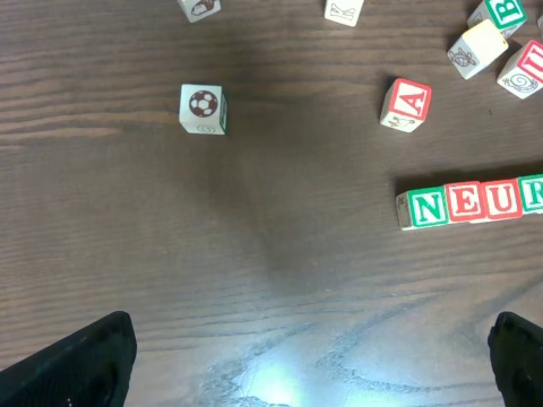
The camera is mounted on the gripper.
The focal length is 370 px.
According to the wrist camera, the cube at (x=479, y=46) sits relative to the claw's center line at 6 centimeters up.
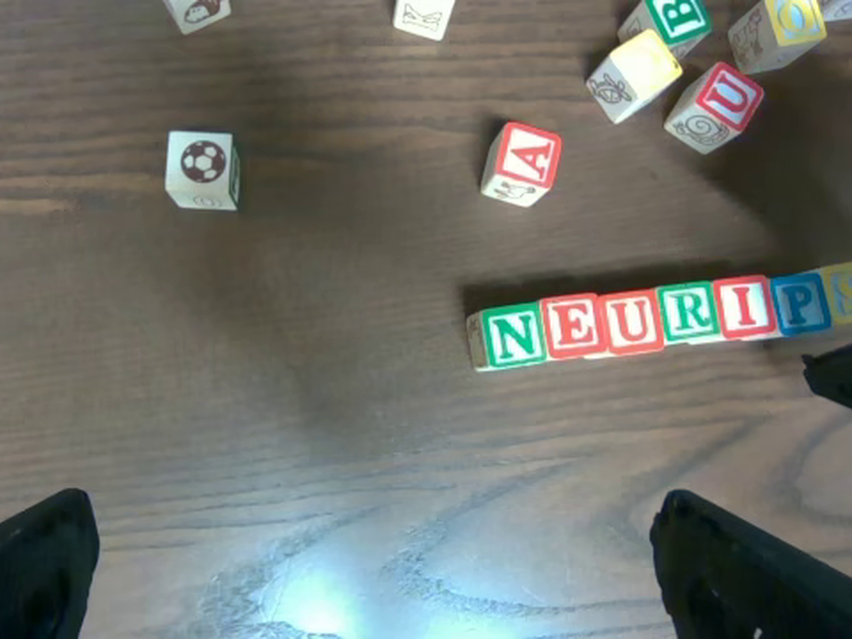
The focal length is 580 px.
According to the wrist camera, the cube at (x=639, y=70) sits relative to the claw's center line at 6 centimeters up.
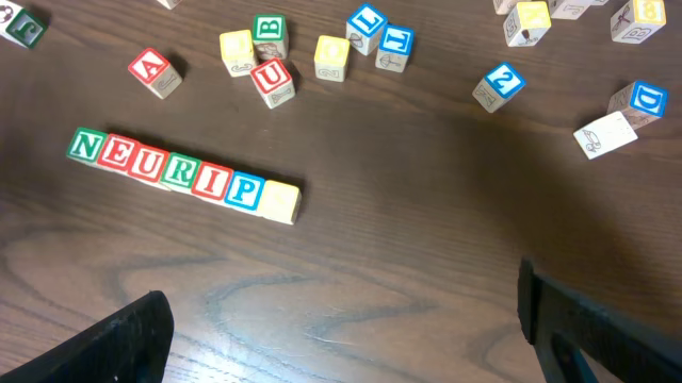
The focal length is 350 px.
According to the wrist camera, the ball-picture cube at (x=394, y=51) sits relative to the claw's center line at 5 centimeters up.
